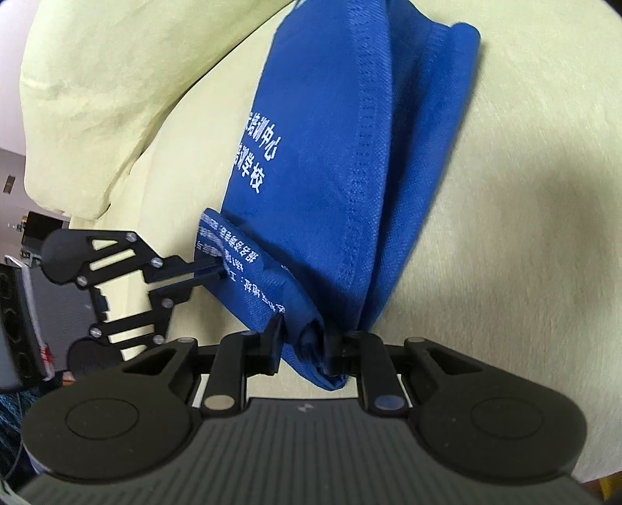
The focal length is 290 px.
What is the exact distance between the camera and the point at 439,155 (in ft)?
0.431

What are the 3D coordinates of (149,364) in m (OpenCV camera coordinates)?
(-0.051, 0.031, 0.076)

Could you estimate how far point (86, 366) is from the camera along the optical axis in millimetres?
164

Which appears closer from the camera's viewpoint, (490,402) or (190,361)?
(490,402)

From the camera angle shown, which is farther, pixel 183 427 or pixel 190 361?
pixel 190 361

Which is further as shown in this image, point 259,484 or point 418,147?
point 418,147

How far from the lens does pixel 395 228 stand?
143 mm

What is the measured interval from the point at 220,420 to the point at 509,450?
0.194 ft

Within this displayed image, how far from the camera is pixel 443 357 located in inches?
3.20

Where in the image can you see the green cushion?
[524,232]

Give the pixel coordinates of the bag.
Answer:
(350, 175)

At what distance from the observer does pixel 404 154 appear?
5.63 inches

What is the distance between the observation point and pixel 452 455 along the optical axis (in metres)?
0.040

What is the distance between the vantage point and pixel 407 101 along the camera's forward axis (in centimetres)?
14.1

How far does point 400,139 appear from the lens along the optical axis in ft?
0.472

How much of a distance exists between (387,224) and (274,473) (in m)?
0.128

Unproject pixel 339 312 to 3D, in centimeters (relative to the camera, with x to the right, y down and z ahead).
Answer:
(1.3, 2.5, 15.0)

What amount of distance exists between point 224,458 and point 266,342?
61 mm
